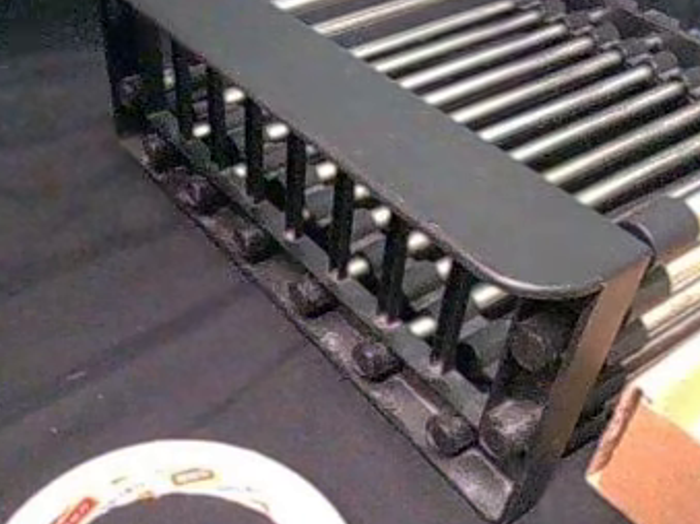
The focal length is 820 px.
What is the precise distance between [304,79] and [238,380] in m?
0.091

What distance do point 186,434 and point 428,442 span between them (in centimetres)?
6.7

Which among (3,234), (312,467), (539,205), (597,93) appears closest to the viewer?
(539,205)

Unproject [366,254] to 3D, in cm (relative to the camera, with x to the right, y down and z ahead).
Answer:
(0.5, -0.2, 26.0)

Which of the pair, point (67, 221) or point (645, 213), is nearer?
point (645, 213)

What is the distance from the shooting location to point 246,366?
243 millimetres

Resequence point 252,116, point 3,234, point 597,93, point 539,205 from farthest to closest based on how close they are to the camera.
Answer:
1. point 597,93
2. point 3,234
3. point 252,116
4. point 539,205

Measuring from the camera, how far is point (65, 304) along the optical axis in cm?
25.9

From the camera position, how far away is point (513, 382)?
0.191m

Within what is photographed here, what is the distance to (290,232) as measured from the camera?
259mm

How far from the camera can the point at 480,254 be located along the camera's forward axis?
0.491 ft

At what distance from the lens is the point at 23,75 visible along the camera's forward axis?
0.375m

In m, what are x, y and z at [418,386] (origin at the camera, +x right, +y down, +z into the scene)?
(0.019, 0.036, 0.232)

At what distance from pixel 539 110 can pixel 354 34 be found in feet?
0.306

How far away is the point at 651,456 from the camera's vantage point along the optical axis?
7.70 inches

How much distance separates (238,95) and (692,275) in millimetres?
195

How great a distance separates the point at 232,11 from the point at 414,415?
120mm

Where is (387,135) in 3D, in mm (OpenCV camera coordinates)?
(7, -27, 179)

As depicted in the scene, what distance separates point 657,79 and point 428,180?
244mm

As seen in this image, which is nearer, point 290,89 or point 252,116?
point 290,89

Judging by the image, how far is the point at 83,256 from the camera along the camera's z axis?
10.95 inches

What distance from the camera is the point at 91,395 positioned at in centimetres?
23.0

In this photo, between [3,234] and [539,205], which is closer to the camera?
[539,205]
